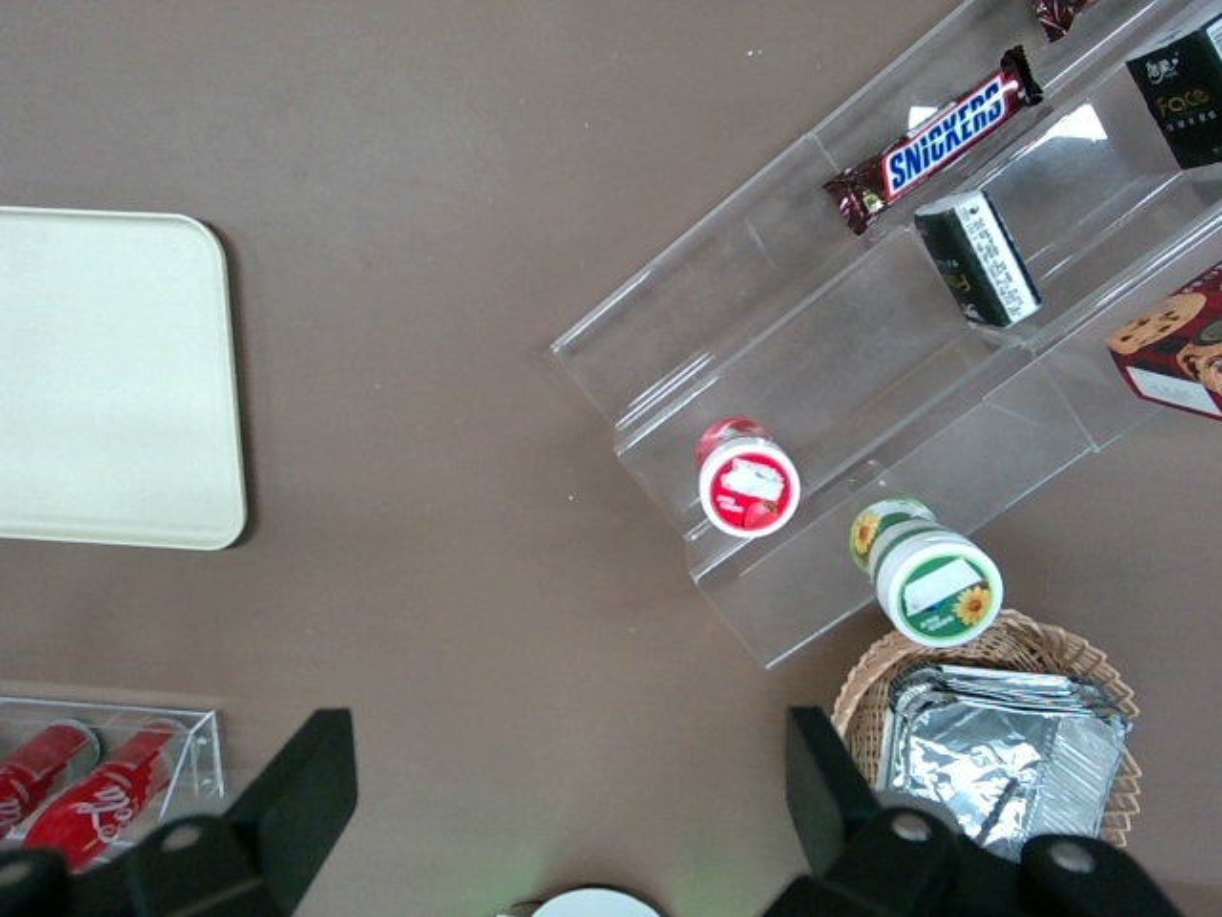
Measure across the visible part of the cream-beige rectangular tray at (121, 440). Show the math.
Real span ≈ 26.8 cm
Edges: (123, 214), (123, 543)
Apparent span = 543 - 214 = 329 px
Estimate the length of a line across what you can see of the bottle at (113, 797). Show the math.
Real span ≈ 4.8 cm
Edges: (92, 773), (133, 819)
Apparent span = √((133 - 92)² + (819 - 773)²) = 62 px
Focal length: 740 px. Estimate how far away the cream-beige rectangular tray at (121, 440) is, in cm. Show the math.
Depth = focal length · real span / apparent span = 740 · 26.8 / 329 = 60.3 cm
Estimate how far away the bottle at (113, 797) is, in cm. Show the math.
Depth = focal length · real span / apparent span = 740 · 4.8 / 62 = 57.3 cm
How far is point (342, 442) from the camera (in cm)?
58.8
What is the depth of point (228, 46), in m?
0.52
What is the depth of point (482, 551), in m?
0.60
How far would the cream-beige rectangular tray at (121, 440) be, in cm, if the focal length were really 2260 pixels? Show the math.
Depth = focal length · real span / apparent span = 2260 · 26.8 / 329 = 184.1 cm
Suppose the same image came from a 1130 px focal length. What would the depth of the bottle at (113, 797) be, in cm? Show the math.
Depth = focal length · real span / apparent span = 1130 · 4.8 / 62 = 87.5 cm
